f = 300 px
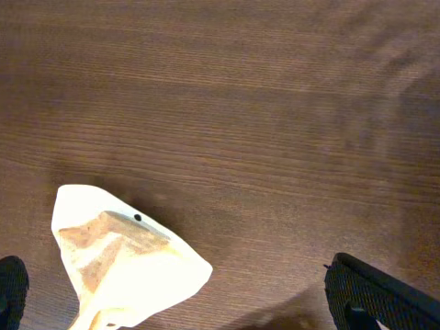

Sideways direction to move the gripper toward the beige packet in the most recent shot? Left
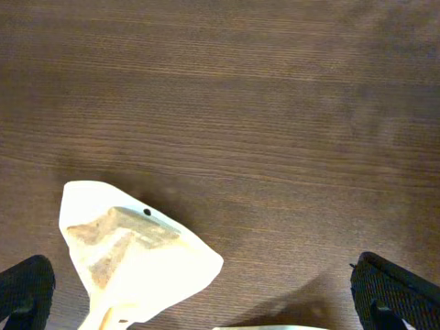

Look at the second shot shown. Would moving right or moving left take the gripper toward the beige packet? Left
